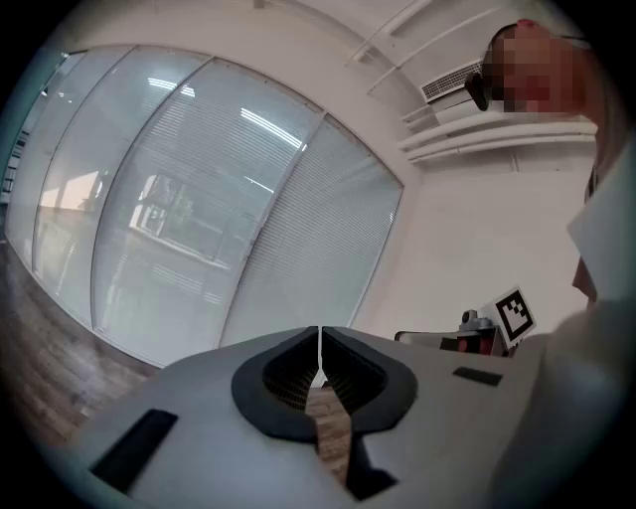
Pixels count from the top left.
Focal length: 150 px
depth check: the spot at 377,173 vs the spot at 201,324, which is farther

the spot at 377,173

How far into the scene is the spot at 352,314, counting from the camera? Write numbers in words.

one hundred forty-one centimetres

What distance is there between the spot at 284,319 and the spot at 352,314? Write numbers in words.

sixty-eight centimetres

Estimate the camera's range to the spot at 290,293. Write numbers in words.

one hundred nine centimetres

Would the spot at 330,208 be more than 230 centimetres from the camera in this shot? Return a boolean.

false

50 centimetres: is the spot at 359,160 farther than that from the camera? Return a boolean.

true

